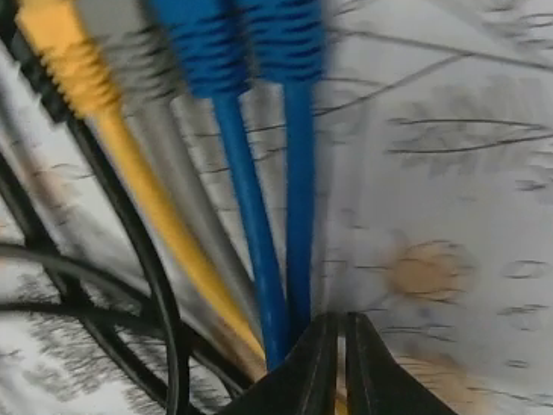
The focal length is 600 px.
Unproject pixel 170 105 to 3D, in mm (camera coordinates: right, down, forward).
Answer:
(-22, -22, 133)

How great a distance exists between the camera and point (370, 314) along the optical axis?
145 mm

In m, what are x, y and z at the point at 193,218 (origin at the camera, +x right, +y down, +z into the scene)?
(-0.019, 0.003, 0.145)

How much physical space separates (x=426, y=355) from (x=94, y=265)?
97mm

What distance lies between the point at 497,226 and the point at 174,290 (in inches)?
3.58

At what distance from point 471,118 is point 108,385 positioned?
6.09 inches

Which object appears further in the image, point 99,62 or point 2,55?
point 2,55

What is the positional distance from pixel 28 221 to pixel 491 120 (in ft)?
0.420

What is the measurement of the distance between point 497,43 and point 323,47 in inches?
1.23

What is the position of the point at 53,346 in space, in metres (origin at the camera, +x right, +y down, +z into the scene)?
(-0.074, 0.047, 0.207)

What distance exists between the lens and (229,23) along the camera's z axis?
11.0 cm

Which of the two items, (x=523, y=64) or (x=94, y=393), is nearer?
(x=523, y=64)

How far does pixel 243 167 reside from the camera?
124 mm

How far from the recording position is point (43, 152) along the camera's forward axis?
0.163 meters

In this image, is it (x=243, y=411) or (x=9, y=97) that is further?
(x=9, y=97)

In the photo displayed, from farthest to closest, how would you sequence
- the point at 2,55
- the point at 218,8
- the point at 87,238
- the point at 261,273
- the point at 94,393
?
the point at 94,393 > the point at 87,238 > the point at 2,55 > the point at 261,273 > the point at 218,8

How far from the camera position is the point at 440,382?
147 mm

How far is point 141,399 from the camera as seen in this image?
203mm

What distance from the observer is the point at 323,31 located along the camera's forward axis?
0.360 feet

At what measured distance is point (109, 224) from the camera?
16.6 cm

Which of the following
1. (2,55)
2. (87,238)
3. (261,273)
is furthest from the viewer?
(87,238)

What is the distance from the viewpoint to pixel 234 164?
0.123 metres

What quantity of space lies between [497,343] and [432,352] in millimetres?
17
